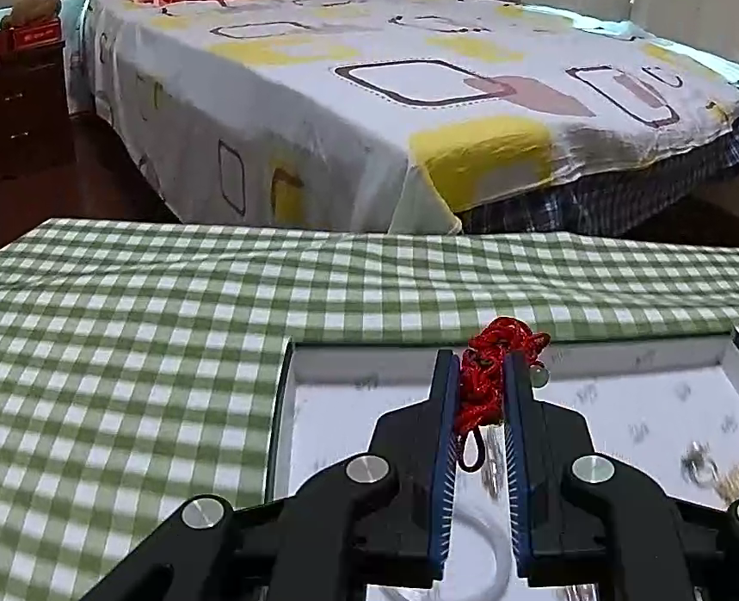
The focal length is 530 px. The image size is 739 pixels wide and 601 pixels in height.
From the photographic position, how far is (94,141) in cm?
192.7

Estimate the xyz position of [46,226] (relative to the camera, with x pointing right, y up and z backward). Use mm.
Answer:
(-384, 71, -532)

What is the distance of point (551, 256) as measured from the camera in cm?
51.0

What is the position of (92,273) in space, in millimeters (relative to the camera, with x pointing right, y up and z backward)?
(-263, 17, -450)

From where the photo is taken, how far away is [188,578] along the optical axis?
0.194ft

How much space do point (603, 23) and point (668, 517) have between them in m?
1.931

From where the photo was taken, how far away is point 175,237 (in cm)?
52.5

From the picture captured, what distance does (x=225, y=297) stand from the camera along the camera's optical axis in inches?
16.16

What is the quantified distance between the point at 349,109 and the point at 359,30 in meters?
0.582

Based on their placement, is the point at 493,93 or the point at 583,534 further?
the point at 493,93

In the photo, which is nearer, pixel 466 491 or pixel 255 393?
pixel 466 491

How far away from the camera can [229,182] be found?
83.4 cm

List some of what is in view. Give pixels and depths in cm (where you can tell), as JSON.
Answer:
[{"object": "table", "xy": [52, 413], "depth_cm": 30.8}, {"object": "bed", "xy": [397, 95], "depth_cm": 64.3}, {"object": "red cord necklace", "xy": [495, 362]}, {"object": "nightstand", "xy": [18, 103]}]

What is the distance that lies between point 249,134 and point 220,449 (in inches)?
21.21

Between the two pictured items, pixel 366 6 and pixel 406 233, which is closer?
pixel 406 233

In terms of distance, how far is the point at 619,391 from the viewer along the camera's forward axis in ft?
1.100

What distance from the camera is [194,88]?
87.0 centimetres

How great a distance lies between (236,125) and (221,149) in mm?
84
